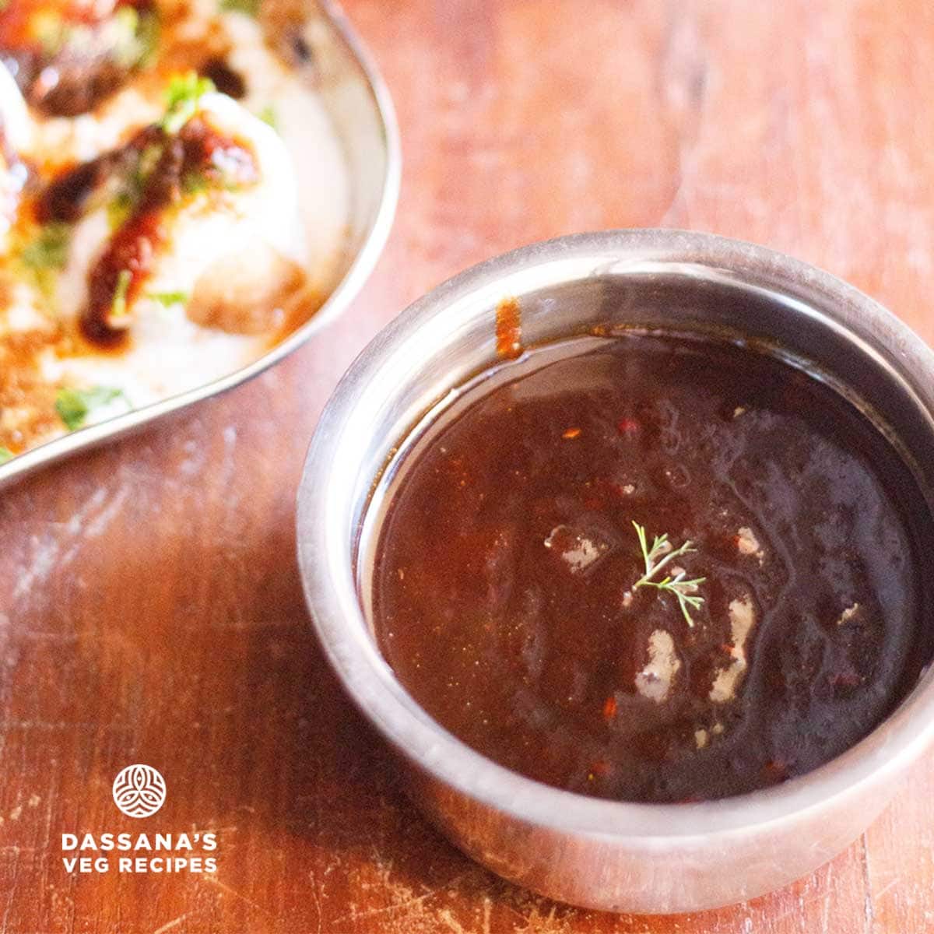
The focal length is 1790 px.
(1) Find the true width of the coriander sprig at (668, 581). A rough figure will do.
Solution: 1 centimetre
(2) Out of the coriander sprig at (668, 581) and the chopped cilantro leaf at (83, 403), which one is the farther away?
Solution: the chopped cilantro leaf
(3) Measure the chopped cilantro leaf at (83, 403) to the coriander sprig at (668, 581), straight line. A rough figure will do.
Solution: 11 centimetres
